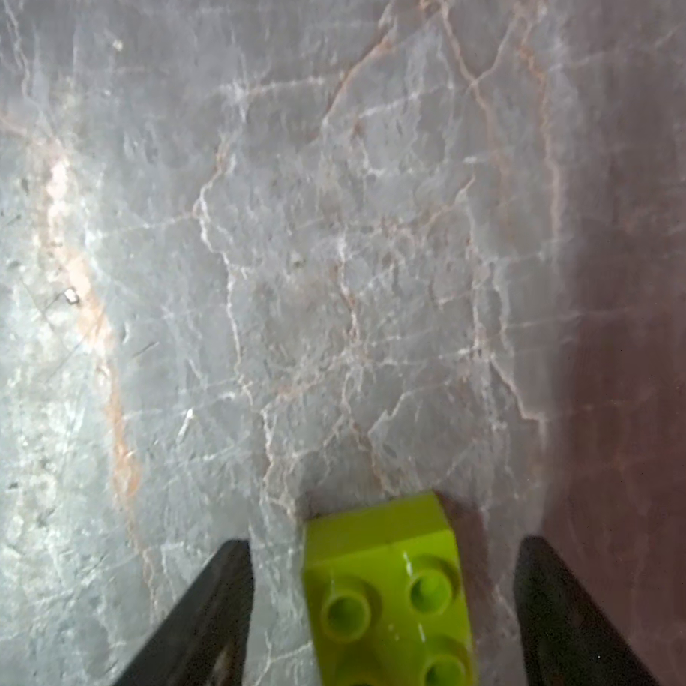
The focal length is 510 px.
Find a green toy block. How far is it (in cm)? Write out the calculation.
Location: (381, 554)
Endpoints: (310, 625), (463, 595)
Apparent size = sqrt((463 - 310)^2 + (625 - 595)^2) = 156 px
Actual size: about 3.1 cm
Depth = focal length * actual size / apparent size = 510 * 3.1 / 156 = 10.1 cm
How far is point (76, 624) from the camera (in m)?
0.11
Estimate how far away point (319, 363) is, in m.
0.12
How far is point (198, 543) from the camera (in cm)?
11.5
